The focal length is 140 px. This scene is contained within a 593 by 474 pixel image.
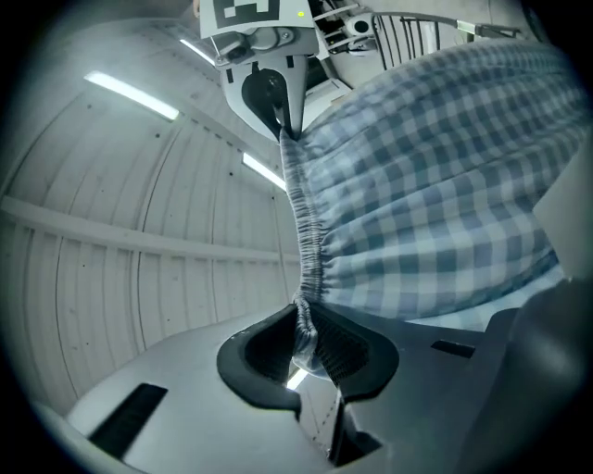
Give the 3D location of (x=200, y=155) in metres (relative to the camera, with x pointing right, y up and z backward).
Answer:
(-1.408, 1.129, -1.562)

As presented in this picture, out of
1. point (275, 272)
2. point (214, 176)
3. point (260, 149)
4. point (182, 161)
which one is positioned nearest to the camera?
point (182, 161)

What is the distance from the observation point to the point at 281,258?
2.209 meters

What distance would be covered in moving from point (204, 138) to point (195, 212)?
1.309m

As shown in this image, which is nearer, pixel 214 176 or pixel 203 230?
pixel 203 230

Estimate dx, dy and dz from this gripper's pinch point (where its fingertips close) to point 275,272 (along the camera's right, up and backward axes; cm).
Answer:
(-42.3, -55.0, -213.1)

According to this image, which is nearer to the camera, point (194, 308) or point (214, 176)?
point (194, 308)

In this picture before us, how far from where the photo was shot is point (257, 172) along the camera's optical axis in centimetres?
197.7

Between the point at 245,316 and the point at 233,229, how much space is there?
1.133 metres

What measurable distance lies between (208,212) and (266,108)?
1.755m

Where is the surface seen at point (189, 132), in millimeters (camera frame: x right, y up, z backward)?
(-1609, 1497, -1424)

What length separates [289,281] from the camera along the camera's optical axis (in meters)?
2.490

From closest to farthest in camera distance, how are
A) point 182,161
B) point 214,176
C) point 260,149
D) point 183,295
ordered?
1. point 183,295
2. point 182,161
3. point 214,176
4. point 260,149

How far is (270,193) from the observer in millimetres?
2817

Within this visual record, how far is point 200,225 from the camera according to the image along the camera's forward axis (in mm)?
1391

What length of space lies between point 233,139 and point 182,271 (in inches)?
90.66

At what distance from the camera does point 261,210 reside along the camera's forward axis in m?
2.435

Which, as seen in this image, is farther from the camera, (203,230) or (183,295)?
(203,230)

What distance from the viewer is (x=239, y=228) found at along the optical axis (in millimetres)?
1885

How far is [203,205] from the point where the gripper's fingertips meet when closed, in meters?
1.868

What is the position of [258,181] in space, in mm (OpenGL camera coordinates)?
(-837, 1063, -2574)

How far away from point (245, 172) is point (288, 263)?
1.878 meters

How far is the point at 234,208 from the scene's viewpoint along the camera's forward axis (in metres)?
1.908

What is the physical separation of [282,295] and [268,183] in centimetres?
225.8

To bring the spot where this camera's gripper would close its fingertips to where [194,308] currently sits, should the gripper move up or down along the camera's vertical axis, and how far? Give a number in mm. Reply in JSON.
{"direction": "down", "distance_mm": 643}

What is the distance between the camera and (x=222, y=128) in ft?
5.961
